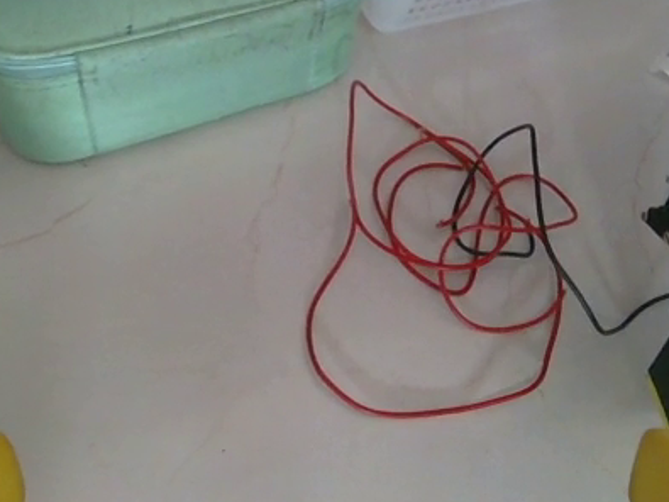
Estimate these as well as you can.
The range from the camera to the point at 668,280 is 17.8 inches.
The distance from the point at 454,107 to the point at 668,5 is 10.6 inches.
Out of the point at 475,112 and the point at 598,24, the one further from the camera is the point at 598,24.
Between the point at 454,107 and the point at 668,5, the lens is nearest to the point at 454,107.
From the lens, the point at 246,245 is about 16.2 inches away.
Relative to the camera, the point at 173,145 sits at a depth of 17.2 inches.
